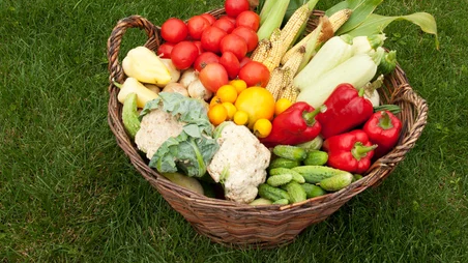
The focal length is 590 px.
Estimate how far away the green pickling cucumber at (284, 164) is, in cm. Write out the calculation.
Edge pixels: (270, 163), (300, 163)
Real span ≈ 12.1 cm
Span in pixels = 300 - 270 = 30 px
Distance = focal length × real span / span in pixels = 590 × 12.1 / 30 = 238.0 cm
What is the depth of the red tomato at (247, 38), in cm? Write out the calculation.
Edge pixels: (236, 27), (255, 49)
Real span ≈ 13.4 cm
Span in pixels = √((255 - 236)² + (49 - 27)²) = 29 px
Distance = focal length × real span / span in pixels = 590 × 13.4 / 29 = 272.6 cm
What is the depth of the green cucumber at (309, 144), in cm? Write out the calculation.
Edge pixels: (298, 146), (320, 136)
Real span ≈ 10.7 cm
Span in pixels = √((320 - 298)² + (146 - 136)²) = 24 px
Distance = focal length × real span / span in pixels = 590 × 10.7 / 24 = 263.0 cm
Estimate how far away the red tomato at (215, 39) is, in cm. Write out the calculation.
Edge pixels: (216, 26), (206, 51)
Real span ≈ 12.1 cm
Span in pixels = √((216 - 206)² + (51 - 26)²) = 27 px
Distance = focal length × real span / span in pixels = 590 × 12.1 / 27 = 264.4 cm
